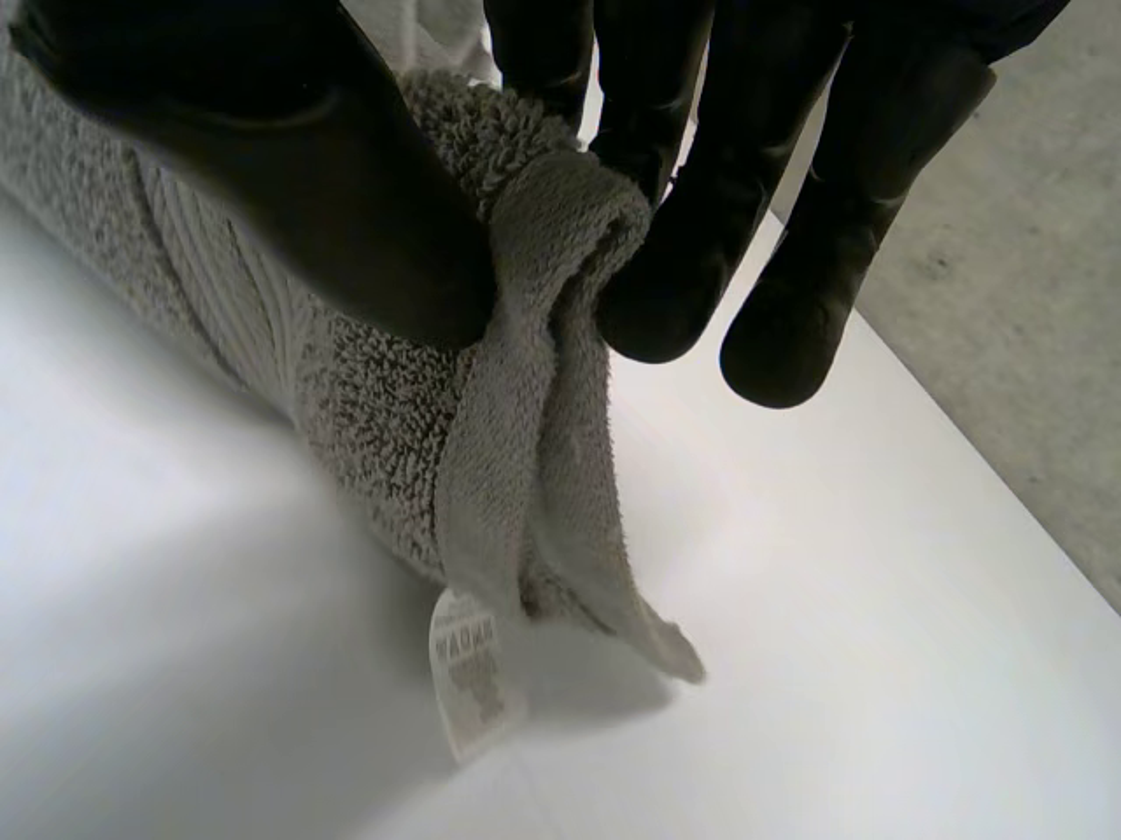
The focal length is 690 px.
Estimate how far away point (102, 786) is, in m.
0.143
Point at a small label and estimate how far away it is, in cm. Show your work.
Pixel: (470, 674)
Endpoints: (442, 592), (493, 743)
Size in pixels = √((493 − 442)² + (743 − 592)²) = 159 px
Physical size ≈ 4.5 cm
Depth = focal length × physical size ÷ size in pixels = 690 × 4.5 ÷ 159 = 19.5 cm
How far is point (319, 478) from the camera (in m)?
0.209
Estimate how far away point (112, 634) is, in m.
0.160
